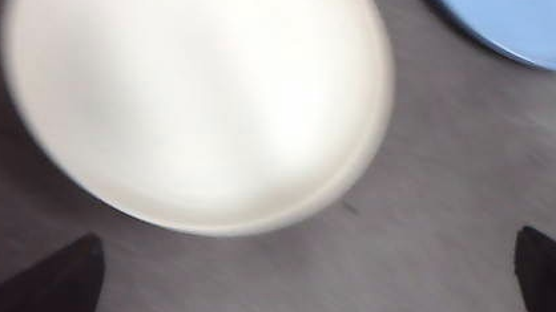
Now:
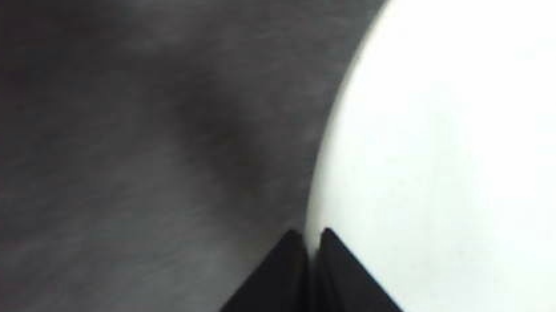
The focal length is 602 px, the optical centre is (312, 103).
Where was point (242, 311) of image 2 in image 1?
on the gripper
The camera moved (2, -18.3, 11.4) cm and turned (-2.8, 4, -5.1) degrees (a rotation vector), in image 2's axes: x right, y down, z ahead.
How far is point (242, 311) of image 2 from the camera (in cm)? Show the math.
In image 1: it moves with the camera, so can't triangulate
Estimated depth ≈ 8.9 cm
